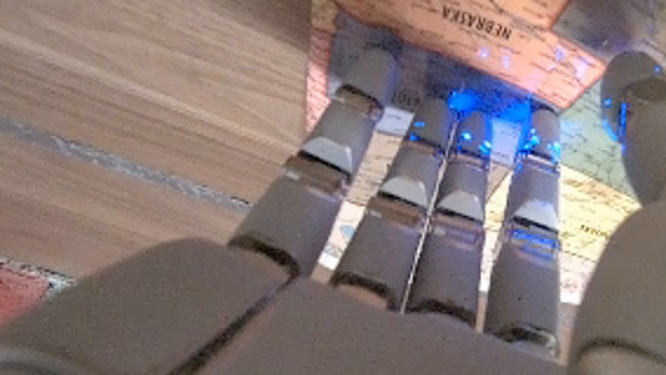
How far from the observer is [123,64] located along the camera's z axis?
0.689 ft

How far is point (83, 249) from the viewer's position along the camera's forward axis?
1.250ft

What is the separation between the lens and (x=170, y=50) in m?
0.195

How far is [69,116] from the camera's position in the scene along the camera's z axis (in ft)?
0.822

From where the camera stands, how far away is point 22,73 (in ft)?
0.771

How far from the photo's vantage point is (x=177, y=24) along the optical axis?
0.184 m

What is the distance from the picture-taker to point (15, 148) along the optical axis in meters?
0.292

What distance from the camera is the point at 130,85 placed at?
219mm

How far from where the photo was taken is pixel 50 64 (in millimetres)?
224
